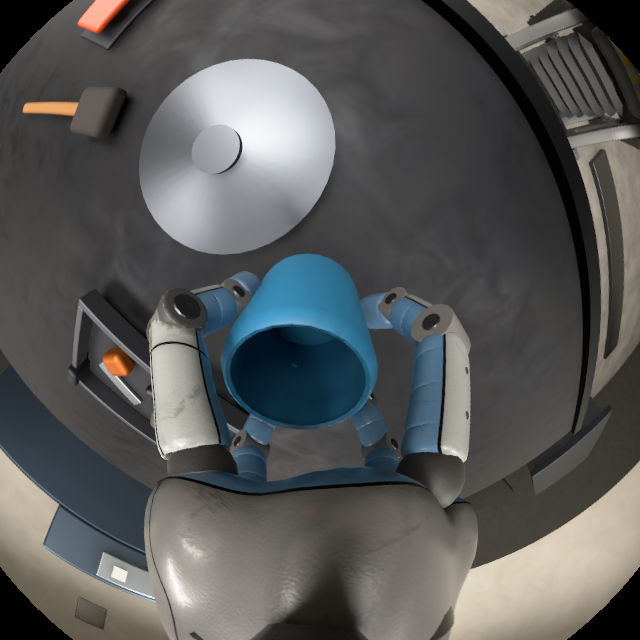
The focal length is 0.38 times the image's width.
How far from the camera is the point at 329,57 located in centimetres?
10.4

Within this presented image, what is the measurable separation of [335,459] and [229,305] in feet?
1.13

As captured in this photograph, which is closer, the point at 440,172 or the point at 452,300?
the point at 440,172

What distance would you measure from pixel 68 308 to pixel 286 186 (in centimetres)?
34.5

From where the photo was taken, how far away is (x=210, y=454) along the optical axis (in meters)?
0.04

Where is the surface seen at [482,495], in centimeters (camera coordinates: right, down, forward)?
(135.8, 146.6, 133.4)

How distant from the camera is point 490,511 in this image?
209.4cm

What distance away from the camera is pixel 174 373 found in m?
0.05

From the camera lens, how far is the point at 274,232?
0.17 meters

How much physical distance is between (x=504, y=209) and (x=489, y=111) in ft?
0.29

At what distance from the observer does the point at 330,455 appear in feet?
1.08

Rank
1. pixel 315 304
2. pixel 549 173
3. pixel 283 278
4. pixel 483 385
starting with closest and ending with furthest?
pixel 315 304 → pixel 283 278 → pixel 549 173 → pixel 483 385

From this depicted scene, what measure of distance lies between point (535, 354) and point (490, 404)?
0.321 feet

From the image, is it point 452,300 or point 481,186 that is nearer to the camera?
point 481,186

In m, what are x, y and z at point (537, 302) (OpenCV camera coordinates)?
(0.247, -0.020, 0.198)

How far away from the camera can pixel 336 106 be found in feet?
0.42

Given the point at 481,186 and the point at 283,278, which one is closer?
the point at 283,278

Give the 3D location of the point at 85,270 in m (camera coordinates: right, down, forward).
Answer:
(-0.273, -0.058, 0.186)

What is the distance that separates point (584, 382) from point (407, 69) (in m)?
0.56

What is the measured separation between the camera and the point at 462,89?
0.351 ft

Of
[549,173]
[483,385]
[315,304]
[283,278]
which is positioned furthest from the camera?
[483,385]

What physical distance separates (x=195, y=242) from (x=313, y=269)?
0.12 metres

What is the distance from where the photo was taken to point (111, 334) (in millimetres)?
182
